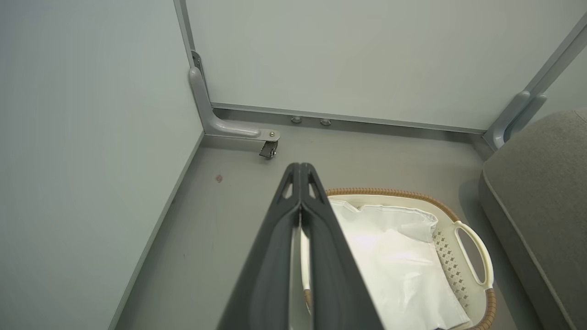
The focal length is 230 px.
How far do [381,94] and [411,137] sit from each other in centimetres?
24.1

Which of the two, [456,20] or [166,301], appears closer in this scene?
[166,301]

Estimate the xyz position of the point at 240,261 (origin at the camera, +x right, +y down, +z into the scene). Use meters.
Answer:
(-0.113, 0.218, 0.467)

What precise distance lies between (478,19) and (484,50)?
89mm

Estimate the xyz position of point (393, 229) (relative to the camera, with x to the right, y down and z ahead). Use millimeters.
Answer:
(213, 155, 479)

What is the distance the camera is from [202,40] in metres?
0.563

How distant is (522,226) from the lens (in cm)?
43.2

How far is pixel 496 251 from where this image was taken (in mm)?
527

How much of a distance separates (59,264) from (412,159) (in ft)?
2.687

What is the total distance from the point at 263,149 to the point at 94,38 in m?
0.421

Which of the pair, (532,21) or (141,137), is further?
(532,21)

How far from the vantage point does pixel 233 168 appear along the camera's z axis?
63.3cm

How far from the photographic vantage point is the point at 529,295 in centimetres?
42.3

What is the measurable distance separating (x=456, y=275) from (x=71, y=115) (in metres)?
0.610

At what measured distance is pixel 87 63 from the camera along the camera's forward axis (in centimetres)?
24.6

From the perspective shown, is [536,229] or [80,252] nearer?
[80,252]

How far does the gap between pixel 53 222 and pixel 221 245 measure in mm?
307

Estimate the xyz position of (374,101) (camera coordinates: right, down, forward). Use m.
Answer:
(0.247, -0.171, 0.683)

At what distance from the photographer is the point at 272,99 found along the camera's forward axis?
685 millimetres

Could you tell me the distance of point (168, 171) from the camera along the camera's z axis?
17.48 inches

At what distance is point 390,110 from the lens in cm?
70.1

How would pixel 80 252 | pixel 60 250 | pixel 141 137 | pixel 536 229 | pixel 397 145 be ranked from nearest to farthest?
pixel 60 250 < pixel 80 252 < pixel 141 137 < pixel 536 229 < pixel 397 145

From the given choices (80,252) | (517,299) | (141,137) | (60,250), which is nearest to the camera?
(60,250)
